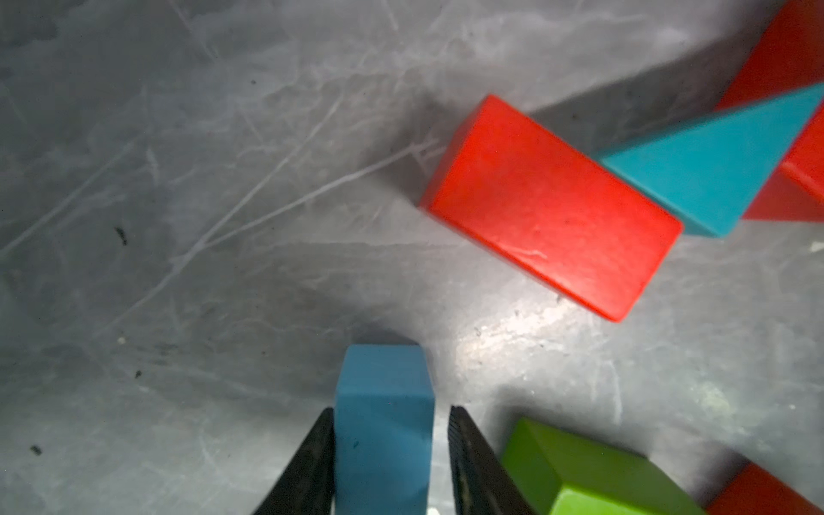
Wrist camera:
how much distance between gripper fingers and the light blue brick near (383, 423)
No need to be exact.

2 centimeters

